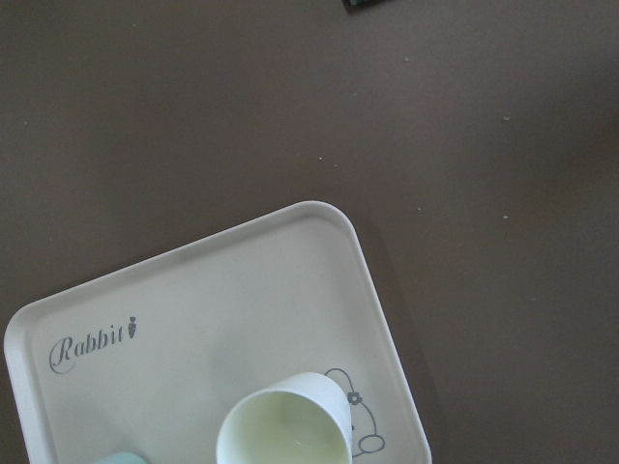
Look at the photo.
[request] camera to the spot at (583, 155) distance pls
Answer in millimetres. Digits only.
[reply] 302
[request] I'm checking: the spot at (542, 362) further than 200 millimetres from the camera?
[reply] Yes.
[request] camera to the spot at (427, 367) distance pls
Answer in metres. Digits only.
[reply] 0.312
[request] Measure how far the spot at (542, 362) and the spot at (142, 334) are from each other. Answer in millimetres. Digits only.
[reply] 294
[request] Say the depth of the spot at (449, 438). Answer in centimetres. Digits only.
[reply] 30.7
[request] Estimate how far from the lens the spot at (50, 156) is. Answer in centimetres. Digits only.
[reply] 38.7
